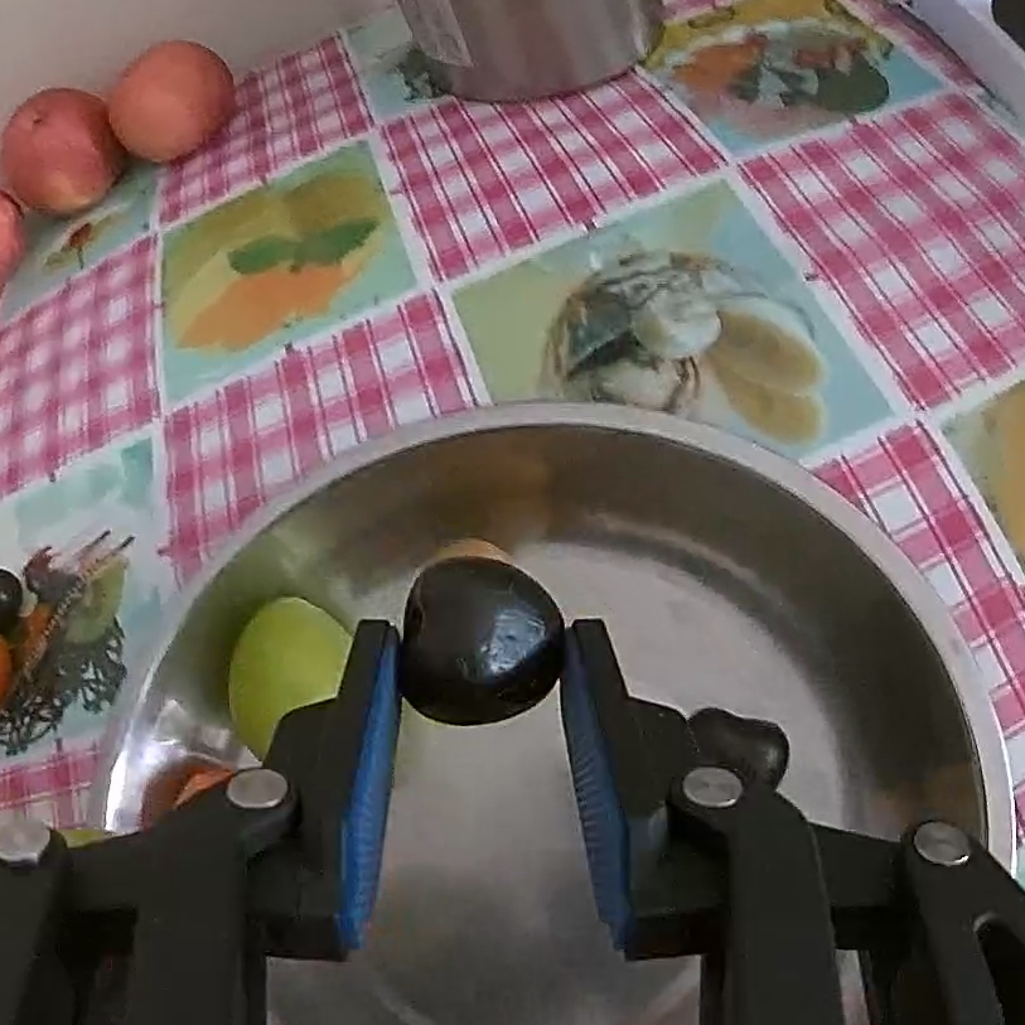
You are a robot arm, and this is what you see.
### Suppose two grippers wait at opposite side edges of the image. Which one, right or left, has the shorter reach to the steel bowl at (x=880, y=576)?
right

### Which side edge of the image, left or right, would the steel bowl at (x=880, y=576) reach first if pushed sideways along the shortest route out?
right

